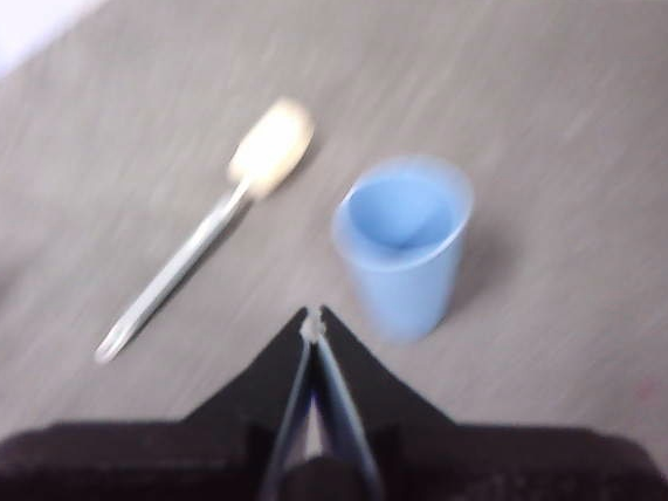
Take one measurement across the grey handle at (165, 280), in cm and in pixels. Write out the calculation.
True size: about 20.7 cm
Edges: (97, 361), (247, 185)
Apparent size = sqrt((247 - 97)^2 + (361 - 185)^2) = 231 px
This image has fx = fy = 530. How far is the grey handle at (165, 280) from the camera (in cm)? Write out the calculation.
Depth = focal length * true size / apparent size = 530 * 20.7 / 231 = 47.5 cm
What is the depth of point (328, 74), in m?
0.661
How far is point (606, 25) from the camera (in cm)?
61.3
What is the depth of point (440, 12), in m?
0.703
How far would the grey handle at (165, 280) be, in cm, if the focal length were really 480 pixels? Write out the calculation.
Depth = focal length * true size / apparent size = 480 * 20.7 / 231 = 43.0 cm
